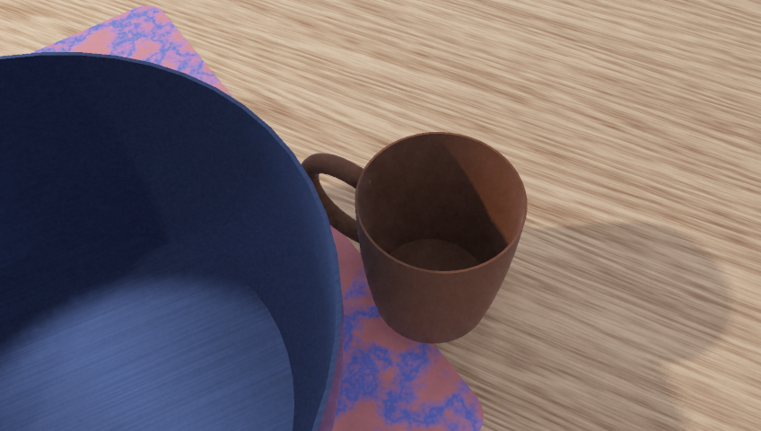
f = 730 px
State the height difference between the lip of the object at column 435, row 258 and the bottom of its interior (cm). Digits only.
8
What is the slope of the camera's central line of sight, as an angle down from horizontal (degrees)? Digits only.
56
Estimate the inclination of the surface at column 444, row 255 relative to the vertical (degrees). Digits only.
90
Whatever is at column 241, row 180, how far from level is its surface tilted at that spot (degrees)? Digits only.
78
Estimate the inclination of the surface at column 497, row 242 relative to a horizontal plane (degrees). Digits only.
84
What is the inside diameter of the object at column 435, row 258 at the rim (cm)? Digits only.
7
